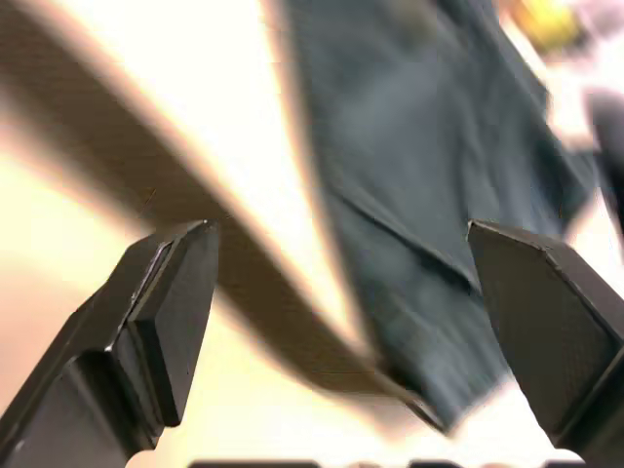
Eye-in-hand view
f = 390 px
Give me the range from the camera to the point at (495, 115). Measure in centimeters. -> 38.0 cm.
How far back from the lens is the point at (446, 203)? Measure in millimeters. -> 283 mm.
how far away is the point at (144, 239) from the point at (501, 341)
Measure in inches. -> 3.2 in.
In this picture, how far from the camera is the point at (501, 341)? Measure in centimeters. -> 8.7 cm.
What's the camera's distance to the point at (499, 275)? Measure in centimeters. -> 8.8 cm.
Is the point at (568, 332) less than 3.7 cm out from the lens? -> No.
